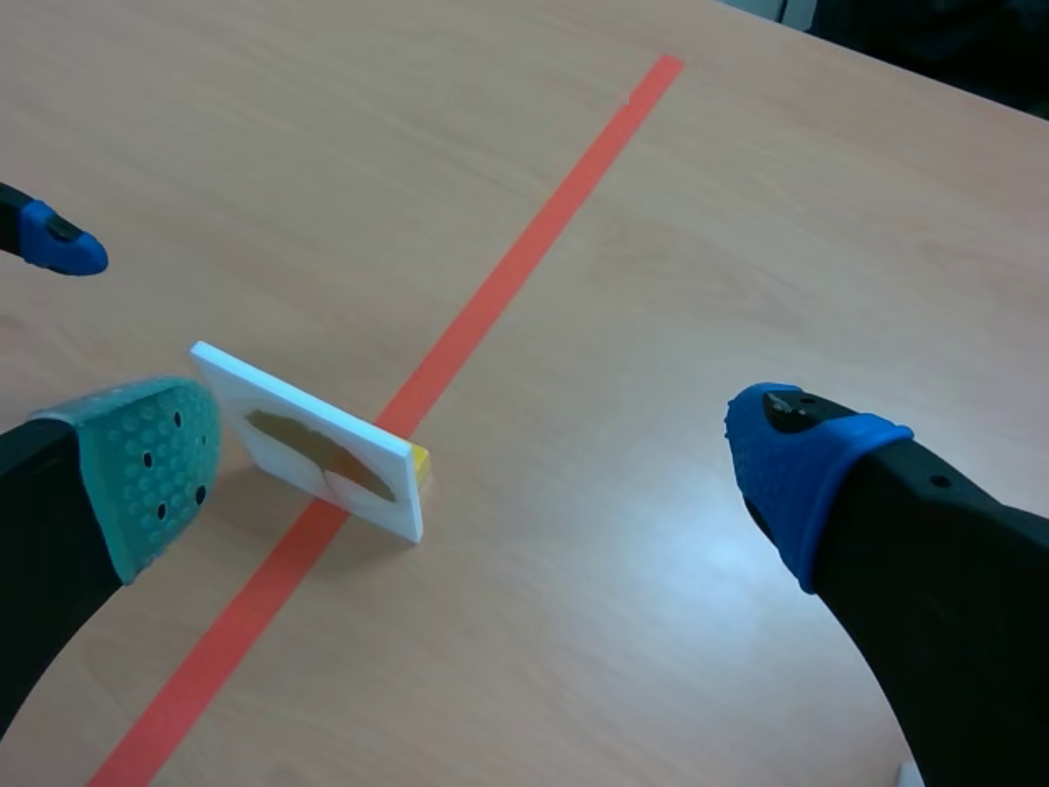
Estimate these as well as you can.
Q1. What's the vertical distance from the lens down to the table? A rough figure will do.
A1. 12 inches

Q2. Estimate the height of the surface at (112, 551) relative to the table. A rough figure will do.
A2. 8 inches

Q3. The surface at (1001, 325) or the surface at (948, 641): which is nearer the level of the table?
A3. the surface at (1001, 325)

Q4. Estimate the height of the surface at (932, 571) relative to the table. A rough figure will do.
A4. 9 inches

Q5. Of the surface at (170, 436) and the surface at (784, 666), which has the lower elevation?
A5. the surface at (784, 666)

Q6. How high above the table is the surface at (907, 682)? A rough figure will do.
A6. 9 inches

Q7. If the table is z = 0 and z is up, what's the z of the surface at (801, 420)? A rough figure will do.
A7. 9 inches

